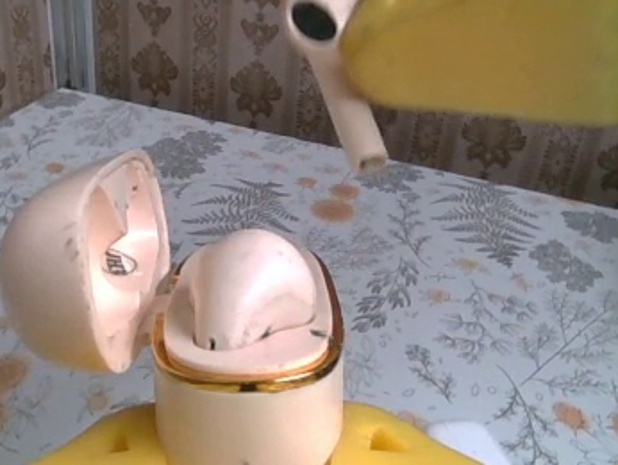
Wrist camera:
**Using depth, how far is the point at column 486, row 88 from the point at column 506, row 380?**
roughly 16.5 inches

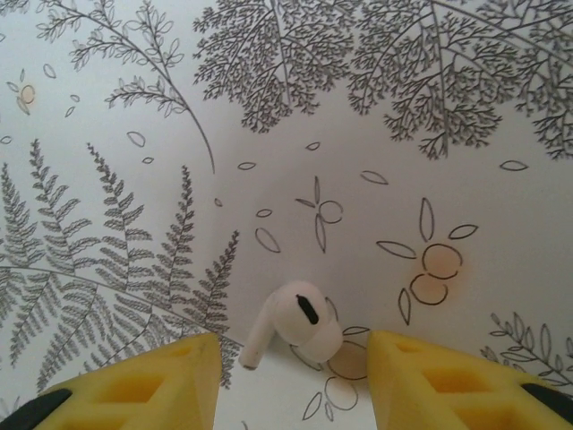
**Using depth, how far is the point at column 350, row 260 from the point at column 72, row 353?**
roughly 4.5 inches

